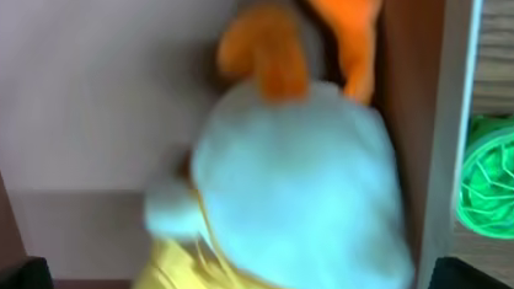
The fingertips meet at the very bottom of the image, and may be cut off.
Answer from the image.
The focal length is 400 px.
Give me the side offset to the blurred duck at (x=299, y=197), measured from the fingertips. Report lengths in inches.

right by 0.8

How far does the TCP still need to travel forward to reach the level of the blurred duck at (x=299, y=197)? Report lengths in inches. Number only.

1.3

